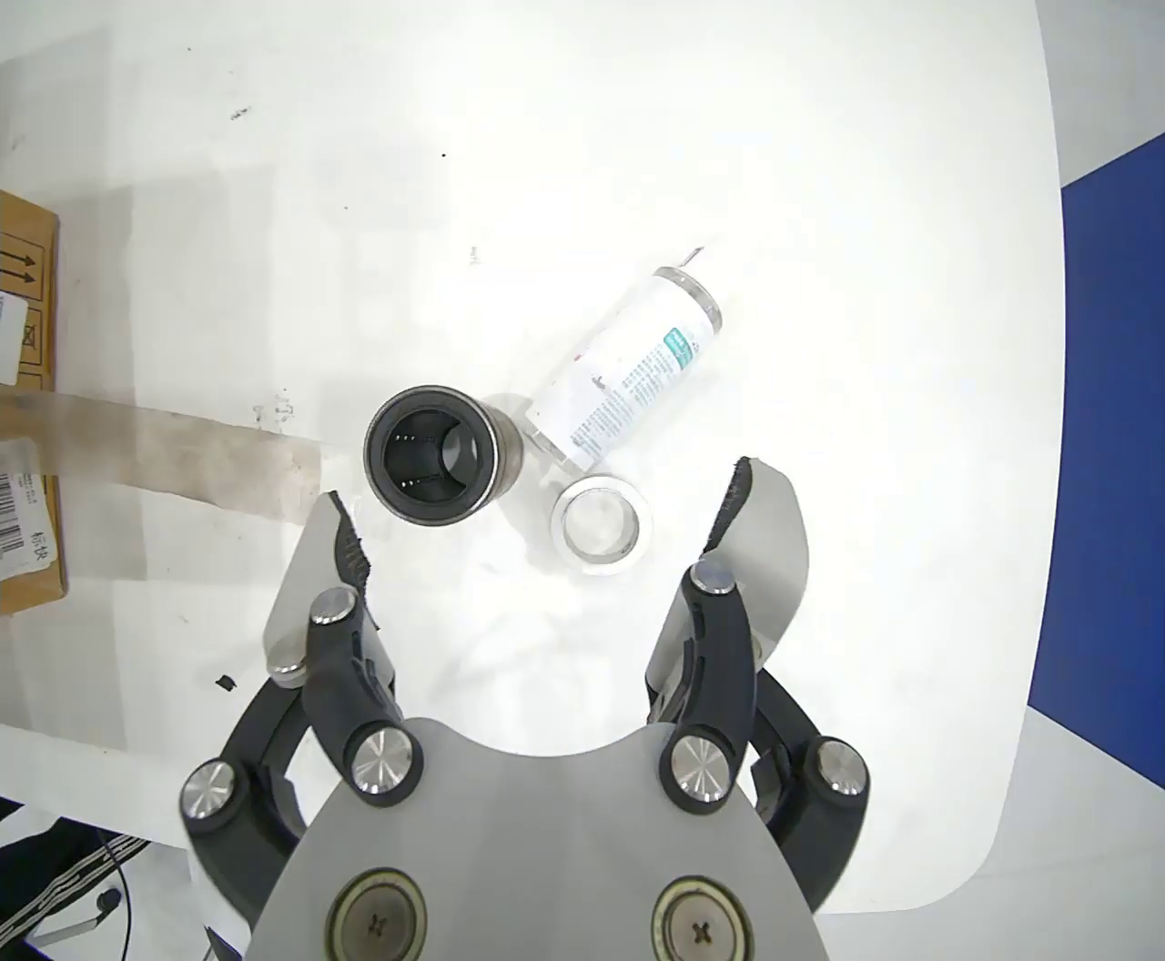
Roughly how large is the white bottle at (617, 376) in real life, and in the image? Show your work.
Actual size ≈ 12.1 cm
Endpoints: (545, 450), (730, 263)
Size in the image = √((730 - 545)² + (450 - 263)²) = 263 px
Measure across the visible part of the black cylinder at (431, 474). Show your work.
Actual size ≈ 5.1 cm
Endpoints: (410, 521), (468, 397)
Size in the image = √((468 - 410)² + (521 - 397)²) = 137 px
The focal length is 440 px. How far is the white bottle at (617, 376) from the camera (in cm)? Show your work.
Distance from the camera = focal length × actual size / size in the image = 440 × 12.1 / 263 = 20.2 cm
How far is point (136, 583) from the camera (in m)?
0.253
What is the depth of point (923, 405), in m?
0.207
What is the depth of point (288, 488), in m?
0.242
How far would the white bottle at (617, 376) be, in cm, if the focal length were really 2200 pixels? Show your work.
Distance from the camera = focal length × actual size / size in the image = 2200 × 12.1 / 263 = 101.2 cm
